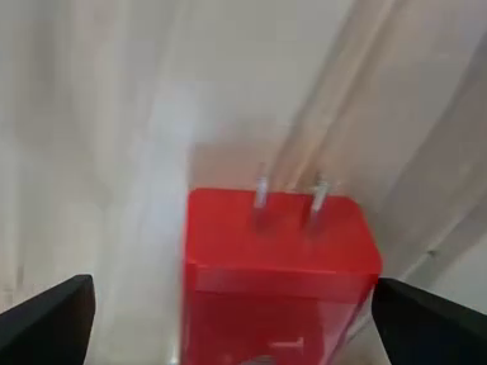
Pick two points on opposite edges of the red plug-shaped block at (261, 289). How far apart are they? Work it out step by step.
Real size ≈ 4.5 cm
Edges: (183, 285), (368, 295)
Size in pixels = √((368 - 183)² + (295 - 285)²) = 185 px
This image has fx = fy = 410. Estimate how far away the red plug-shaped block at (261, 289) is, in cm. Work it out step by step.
Depth = focal length × real size / size in pixels = 410 × 4.5 / 185 = 10.0 cm
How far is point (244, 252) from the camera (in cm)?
9.8
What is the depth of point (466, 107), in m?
0.098
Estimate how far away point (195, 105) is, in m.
0.100
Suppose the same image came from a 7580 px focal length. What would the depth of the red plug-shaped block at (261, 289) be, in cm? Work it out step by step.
Depth = focal length × real size / size in pixels = 7580 × 4.5 / 185 = 184.4 cm
